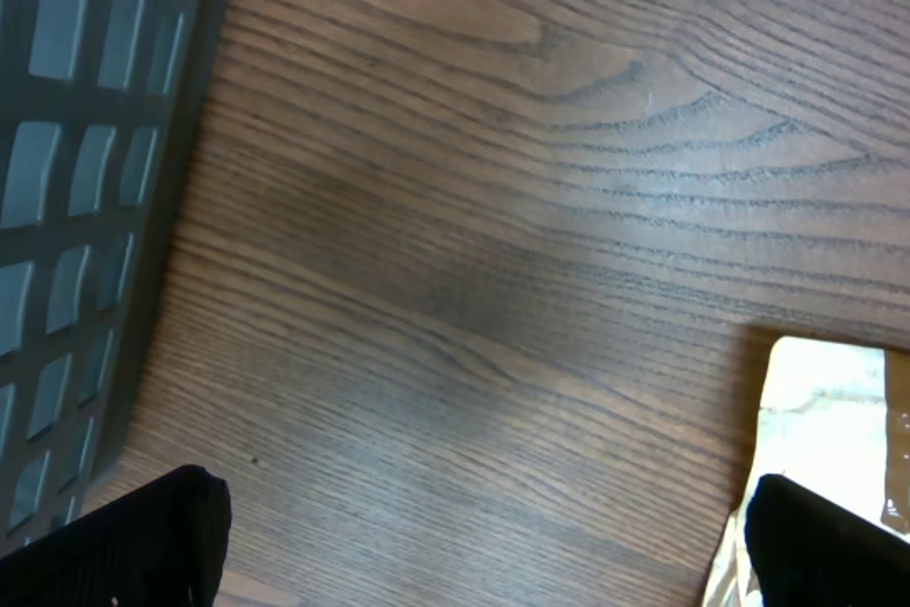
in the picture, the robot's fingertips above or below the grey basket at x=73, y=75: below
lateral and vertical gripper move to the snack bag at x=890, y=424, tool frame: right: 164 millimeters and down: 66 millimeters
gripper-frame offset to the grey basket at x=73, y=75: left: 99 millimeters, up: 64 millimeters and forward: 72 millimeters
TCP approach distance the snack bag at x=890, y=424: 103 millimeters
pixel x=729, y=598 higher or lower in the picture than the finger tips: lower
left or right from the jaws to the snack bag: right
